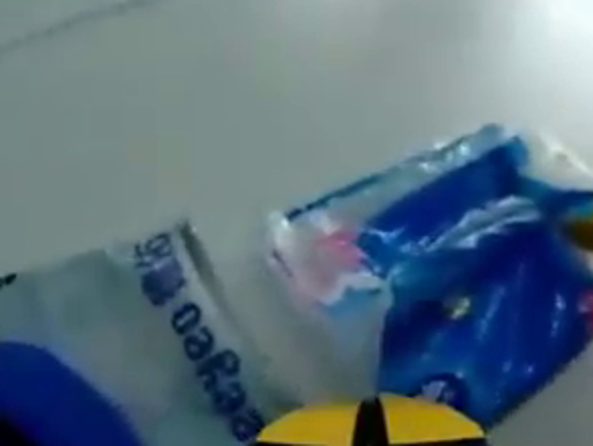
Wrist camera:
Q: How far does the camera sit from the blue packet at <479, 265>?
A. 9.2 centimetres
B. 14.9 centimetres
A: B
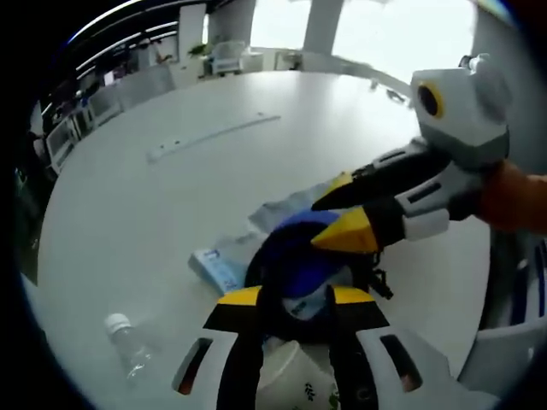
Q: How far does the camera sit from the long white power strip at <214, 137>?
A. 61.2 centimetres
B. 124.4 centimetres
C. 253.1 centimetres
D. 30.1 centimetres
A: D
